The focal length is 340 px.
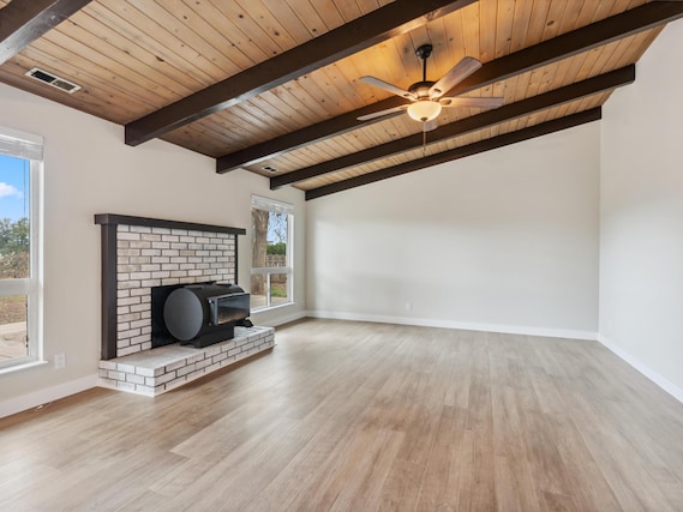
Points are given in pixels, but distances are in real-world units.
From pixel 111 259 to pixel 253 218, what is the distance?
2.38m

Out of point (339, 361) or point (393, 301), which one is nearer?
point (339, 361)

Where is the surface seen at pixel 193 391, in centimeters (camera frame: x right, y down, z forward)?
(-129, 119, 302)

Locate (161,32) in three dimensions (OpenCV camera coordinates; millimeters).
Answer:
(-1166, -1452, 2253)

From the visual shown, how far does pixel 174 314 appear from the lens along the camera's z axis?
3.56 meters

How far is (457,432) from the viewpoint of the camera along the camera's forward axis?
2294mm

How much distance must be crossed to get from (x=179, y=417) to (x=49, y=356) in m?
1.25

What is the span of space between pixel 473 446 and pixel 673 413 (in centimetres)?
179

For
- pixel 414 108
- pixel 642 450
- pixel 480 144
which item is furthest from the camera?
pixel 480 144

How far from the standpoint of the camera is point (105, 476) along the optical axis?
188 cm

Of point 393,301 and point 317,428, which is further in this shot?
point 393,301

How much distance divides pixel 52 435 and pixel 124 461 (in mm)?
707

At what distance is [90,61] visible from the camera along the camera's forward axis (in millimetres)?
2422

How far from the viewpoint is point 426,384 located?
3177 millimetres

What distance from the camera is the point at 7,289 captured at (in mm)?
2634

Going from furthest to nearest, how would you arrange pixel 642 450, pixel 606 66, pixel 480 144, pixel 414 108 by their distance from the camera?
pixel 480 144 → pixel 606 66 → pixel 414 108 → pixel 642 450

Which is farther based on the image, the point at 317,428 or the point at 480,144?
the point at 480,144

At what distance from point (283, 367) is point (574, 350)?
362cm

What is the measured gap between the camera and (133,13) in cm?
207

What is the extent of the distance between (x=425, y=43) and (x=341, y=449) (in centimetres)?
304

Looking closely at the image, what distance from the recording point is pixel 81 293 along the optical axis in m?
3.03

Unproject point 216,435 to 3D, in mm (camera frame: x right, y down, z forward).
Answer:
(-824, 1196, 2285)

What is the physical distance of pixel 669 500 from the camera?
63.5 inches
